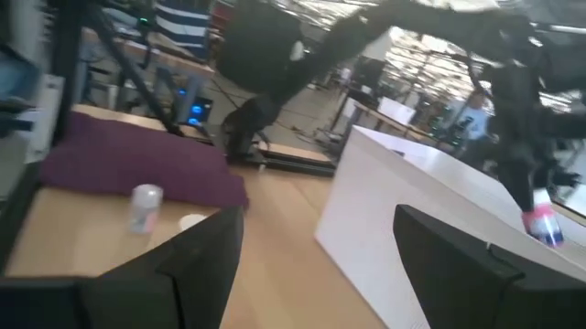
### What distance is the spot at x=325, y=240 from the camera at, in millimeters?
The camera is 529 millimeters from the spot at x=325, y=240.

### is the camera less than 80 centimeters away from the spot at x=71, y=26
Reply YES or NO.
YES

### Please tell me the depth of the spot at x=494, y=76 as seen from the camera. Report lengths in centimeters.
44.6 centimeters, roughly.

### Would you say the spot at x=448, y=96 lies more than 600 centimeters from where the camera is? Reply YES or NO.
NO

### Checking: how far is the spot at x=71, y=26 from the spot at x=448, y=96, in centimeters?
Best guess: 425.4 centimeters.

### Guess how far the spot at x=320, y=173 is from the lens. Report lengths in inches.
I'd say 34.1 inches.

